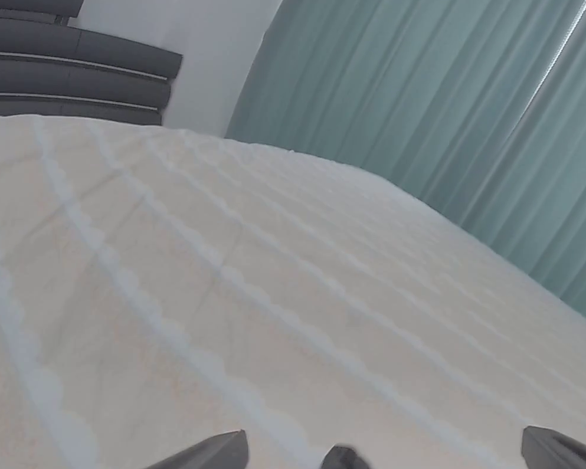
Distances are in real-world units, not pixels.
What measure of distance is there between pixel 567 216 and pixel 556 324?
2.637 feet

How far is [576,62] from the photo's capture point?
0.87 metres

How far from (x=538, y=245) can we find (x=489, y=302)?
96.2cm

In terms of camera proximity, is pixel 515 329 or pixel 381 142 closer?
pixel 515 329

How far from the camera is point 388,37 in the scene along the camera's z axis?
142.7 cm

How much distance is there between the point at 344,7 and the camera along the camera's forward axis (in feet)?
5.17

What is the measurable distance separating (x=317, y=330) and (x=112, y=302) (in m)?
0.14

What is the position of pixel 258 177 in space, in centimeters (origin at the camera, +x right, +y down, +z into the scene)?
(-5.6, -8.9, 49.9)

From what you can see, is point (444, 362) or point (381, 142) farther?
point (381, 142)

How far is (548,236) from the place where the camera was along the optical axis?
3.306 ft

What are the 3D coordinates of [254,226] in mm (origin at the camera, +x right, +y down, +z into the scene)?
(-41, -8, 335)

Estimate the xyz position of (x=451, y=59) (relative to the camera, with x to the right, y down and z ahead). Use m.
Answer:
(0.681, -0.857, 1.234)

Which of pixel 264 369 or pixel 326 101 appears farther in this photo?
pixel 326 101

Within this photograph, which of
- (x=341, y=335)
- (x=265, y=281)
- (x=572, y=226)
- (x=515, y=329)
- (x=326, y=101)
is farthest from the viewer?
(x=326, y=101)

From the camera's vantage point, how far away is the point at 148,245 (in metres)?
0.24

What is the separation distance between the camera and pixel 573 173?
925 mm

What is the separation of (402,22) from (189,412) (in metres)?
1.80

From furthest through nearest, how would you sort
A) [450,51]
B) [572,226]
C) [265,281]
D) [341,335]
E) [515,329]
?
[450,51] > [572,226] > [515,329] > [265,281] > [341,335]

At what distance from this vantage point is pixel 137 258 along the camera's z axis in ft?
0.72

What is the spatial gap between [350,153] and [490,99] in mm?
741

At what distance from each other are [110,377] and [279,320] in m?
0.11

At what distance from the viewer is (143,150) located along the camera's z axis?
410mm

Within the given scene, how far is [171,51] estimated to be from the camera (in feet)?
5.52
